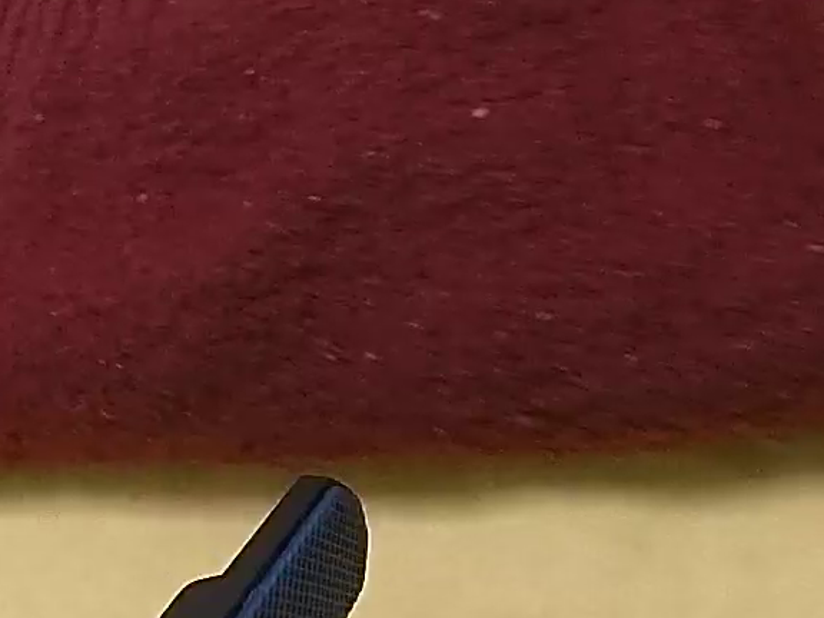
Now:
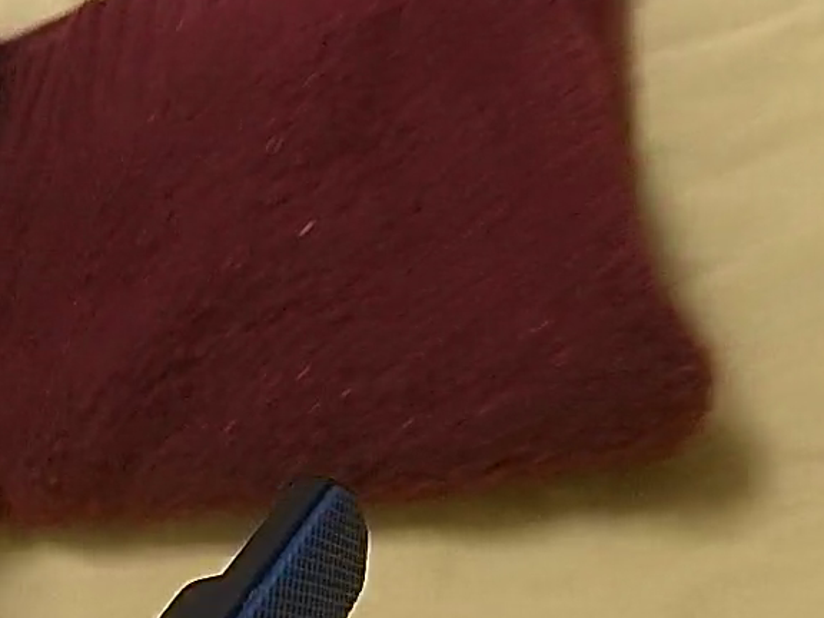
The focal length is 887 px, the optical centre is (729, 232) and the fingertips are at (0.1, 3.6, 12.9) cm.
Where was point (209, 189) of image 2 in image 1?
[337, 62]
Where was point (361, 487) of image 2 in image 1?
[547, 437]
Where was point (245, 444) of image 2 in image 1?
[391, 378]
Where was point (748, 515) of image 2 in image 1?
out of view
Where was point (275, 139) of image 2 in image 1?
[429, 8]
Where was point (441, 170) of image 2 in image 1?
[659, 59]
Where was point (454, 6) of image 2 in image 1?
out of view
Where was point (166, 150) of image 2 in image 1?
[275, 14]
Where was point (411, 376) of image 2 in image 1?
[636, 301]
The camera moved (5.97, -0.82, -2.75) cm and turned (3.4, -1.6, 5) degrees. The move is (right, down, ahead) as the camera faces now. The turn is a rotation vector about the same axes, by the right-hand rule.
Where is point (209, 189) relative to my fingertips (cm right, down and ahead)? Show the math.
In image 1: (337, 62)
Lens distortion: too large to triangulate
Depth by eye ≈ 22.0 cm
Right of the camera ≈ -14.8 cm
Down from the camera ≈ -1.2 cm
Offset = (right, down, depth) - fingertips = (-14.8, -1.2, 22.0) - (0.1, 3.6, 12.9) = (-14.9, -4.8, 9.1) cm
If I closed now, would that point be between the fingertips? no
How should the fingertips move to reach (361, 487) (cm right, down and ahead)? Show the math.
In image 1: (547, 437)
Lens distortion: too large to triangulate
Depth by eye ≈ 19.1 cm
Right of the camera ≈ -8.7 cm
Down from the camera ≈ 6.0 cm
Offset = (right, down, depth) - fingertips = (-8.7, 6.0, 19.1) - (0.1, 3.6, 12.9) = (-8.8, 2.4, 6.2) cm
If I closed now, would that point be between the fingertips? no
